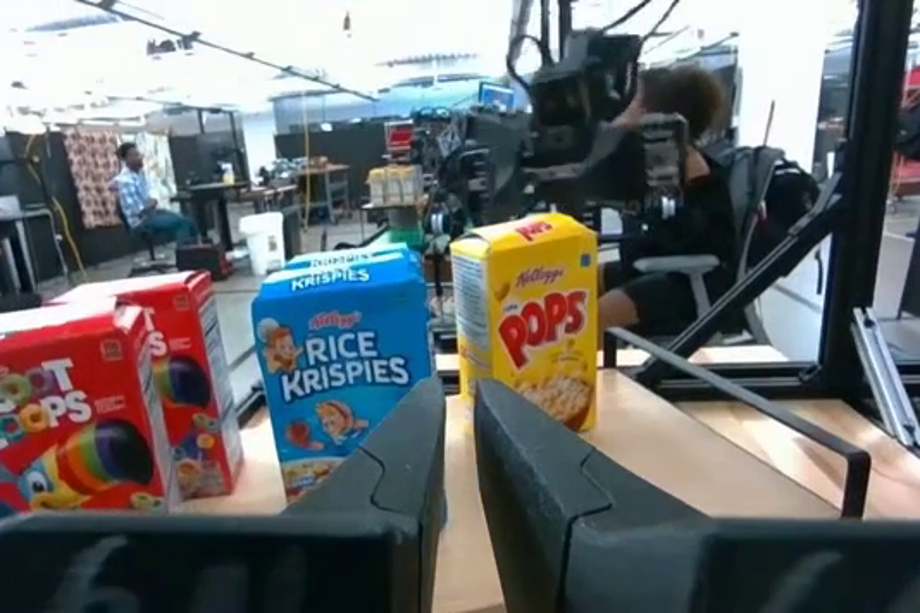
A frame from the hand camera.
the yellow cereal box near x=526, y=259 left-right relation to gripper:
Right
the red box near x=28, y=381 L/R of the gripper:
Left
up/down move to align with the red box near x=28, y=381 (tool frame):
39 mm down
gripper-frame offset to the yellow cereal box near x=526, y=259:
49 mm right, then 22 mm down, then 190 mm forward
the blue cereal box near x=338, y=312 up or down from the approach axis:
Down
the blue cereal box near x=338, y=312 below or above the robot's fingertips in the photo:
Above
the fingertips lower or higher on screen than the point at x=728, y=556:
Higher
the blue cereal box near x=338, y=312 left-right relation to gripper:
Left
